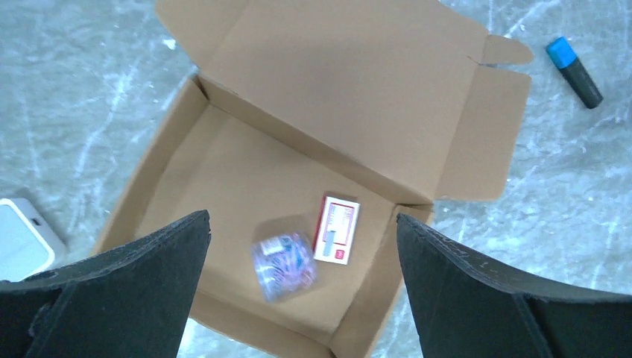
How far is the cardboard at (x=343, y=104) beyond where the jaws currently end, along the gripper axis? Answer: 17.5 cm
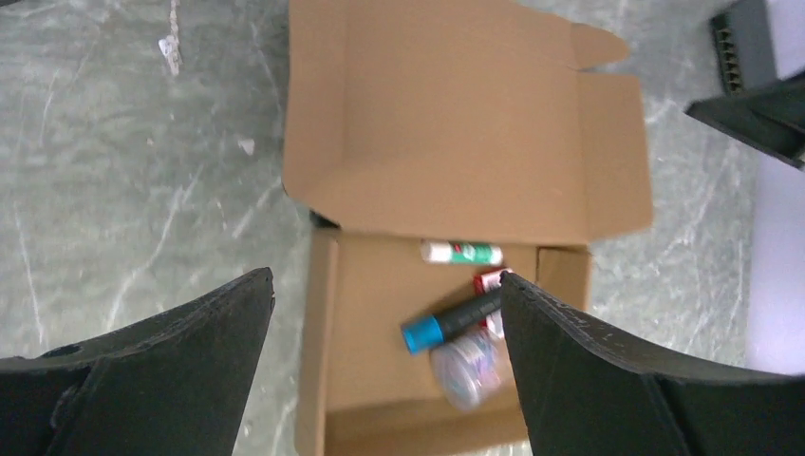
How far is the blue cap at (x=423, y=334) beyond where the jaws currently end, along the gripper axis? Answer: 7.9 cm
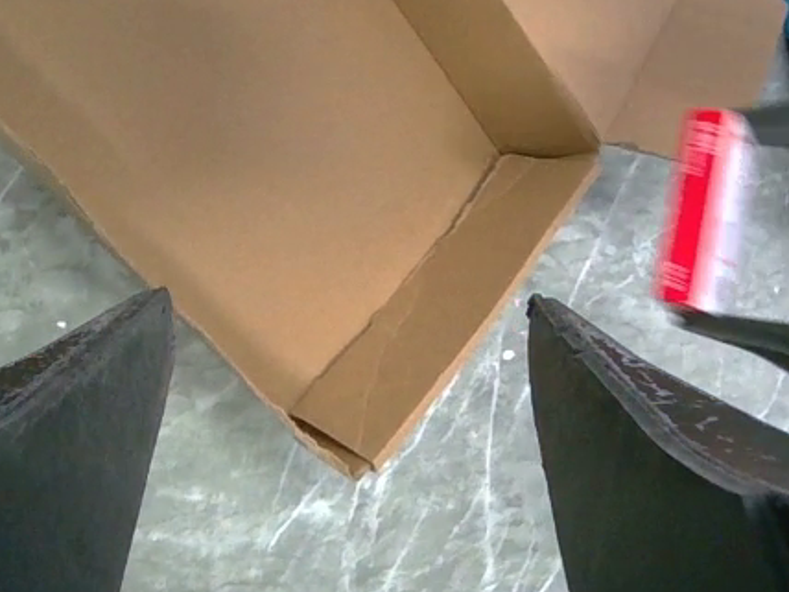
How far is the small red-and-white packet at (x=695, y=275) beyond where the jaws currently end, along the gripper axis? Answer: 6.9 cm
